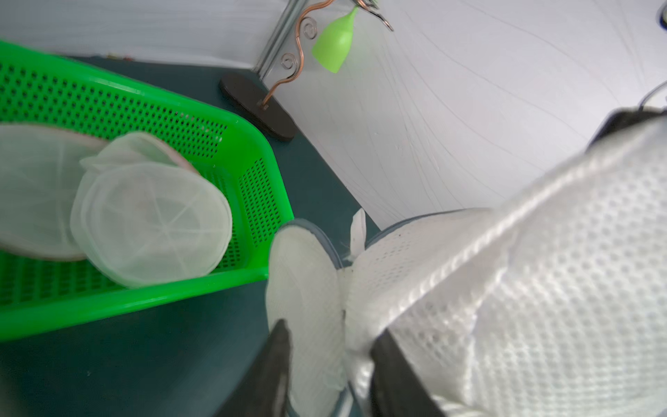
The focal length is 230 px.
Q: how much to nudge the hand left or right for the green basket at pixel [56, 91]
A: 30.0cm to the left
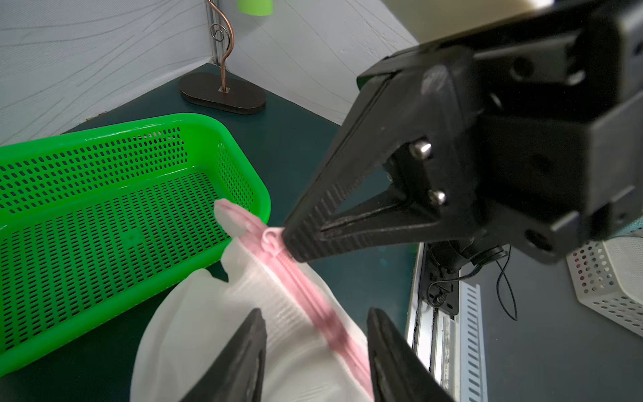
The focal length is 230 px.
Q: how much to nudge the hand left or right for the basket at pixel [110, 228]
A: 31.8cm to the left
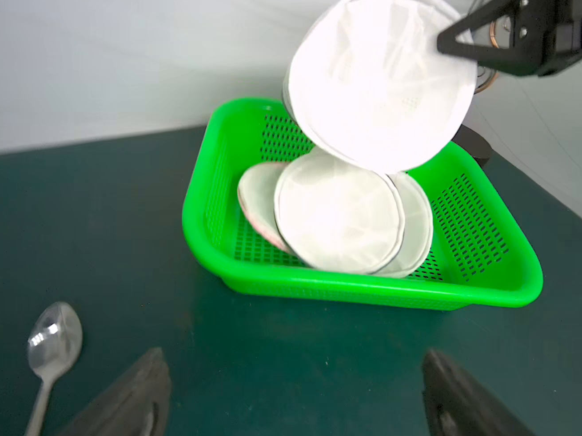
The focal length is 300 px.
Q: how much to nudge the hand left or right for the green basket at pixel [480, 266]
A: 22.8cm to the right
